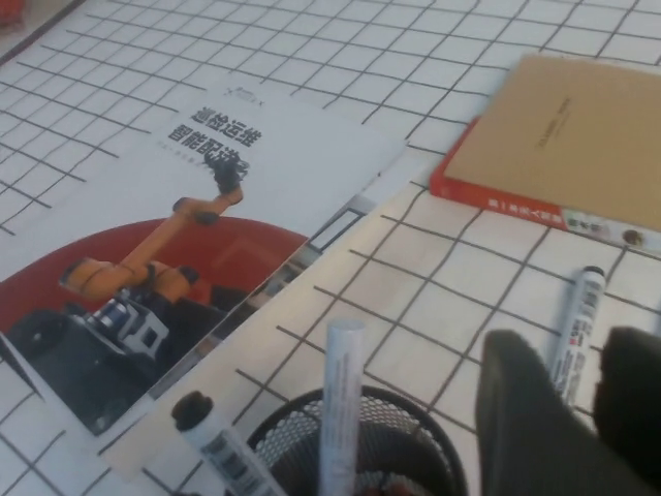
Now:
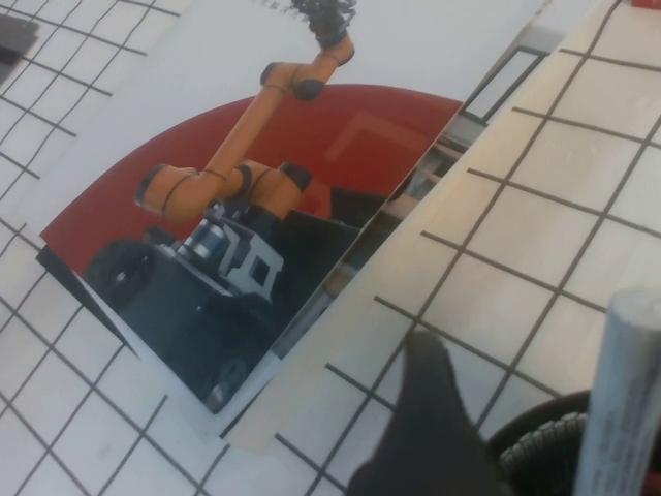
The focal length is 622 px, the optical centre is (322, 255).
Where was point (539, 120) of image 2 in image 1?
[364, 259]
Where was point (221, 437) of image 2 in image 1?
[98, 455]
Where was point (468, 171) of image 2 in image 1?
[314, 287]
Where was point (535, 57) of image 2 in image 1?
[357, 215]
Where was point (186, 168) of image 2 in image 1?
[104, 262]
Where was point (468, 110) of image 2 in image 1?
[312, 243]
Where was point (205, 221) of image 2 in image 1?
[112, 300]
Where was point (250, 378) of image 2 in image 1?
[128, 412]
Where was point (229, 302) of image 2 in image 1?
[122, 358]
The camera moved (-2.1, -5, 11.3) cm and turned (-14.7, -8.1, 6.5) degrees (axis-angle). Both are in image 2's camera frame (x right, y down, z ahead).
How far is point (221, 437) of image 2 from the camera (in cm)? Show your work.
In image 1: (98, 455)
Lens distortion: small
With the camera's turn undone = (98, 455) rotated by (14.7, 8.1, -6.5) degrees = (215, 302)
Parallax in y = 302 - 437 = -135 px
Pixels from centre = 302 - 255 = 47 px
Depth = (focal length · move down - pixels from centre · move ahead) / parallax = (622 · (-5) - 47 · 11.3) / (-135) = (-3110 - 531.1) / (-135) = -3641.1 / (-135) = 27.0 cm
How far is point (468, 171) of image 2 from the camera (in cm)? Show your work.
In image 1: (314, 287)
Lens distortion: small
With the camera's turn undone = (314, 287) rotated by (14.7, 8.1, -6.5) degrees = (398, 121)
Parallax in x = 398 - 468 = -70 px
Pixels from centre = 398 - 322 = 76 px
Depth = (focal length · move right - pixels from centre · move ahead) / parallax = (622 · (-2.1) - 76 · 11.3) / (-70) = (-1306.2 - 858.8) / (-70) = -2165 / (-70) = 30.9 cm
